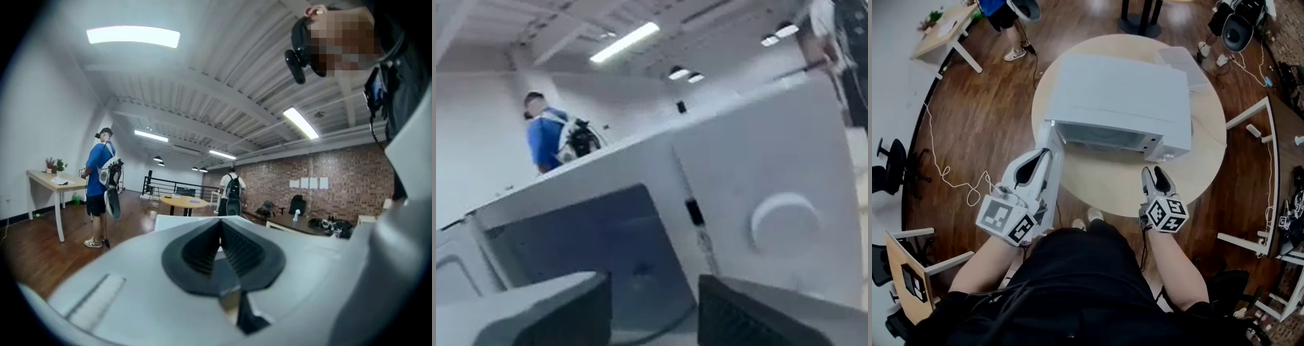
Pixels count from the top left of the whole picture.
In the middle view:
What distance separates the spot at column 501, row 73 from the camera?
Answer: 278 cm
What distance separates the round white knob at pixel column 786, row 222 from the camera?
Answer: 12 cm
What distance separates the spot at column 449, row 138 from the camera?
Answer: 211 cm
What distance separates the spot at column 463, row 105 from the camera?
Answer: 229 cm
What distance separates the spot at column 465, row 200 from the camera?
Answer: 217 cm
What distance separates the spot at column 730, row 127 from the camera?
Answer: 12 cm
